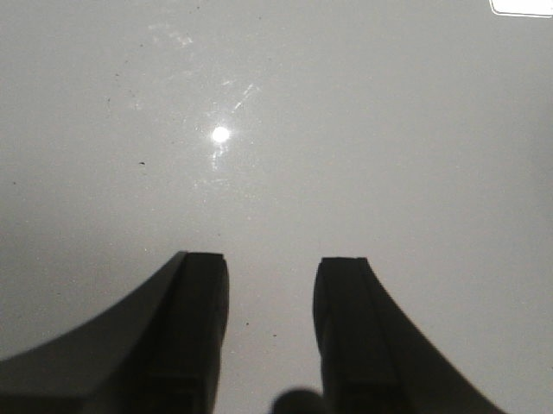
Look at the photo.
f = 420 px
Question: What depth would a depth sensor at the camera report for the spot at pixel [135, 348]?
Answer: 71 mm

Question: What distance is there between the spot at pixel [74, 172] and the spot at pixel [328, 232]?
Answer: 158 mm

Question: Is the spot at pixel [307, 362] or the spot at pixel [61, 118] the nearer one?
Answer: the spot at pixel [307, 362]

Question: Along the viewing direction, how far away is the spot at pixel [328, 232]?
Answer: 254 mm

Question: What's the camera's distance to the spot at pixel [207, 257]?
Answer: 111 mm

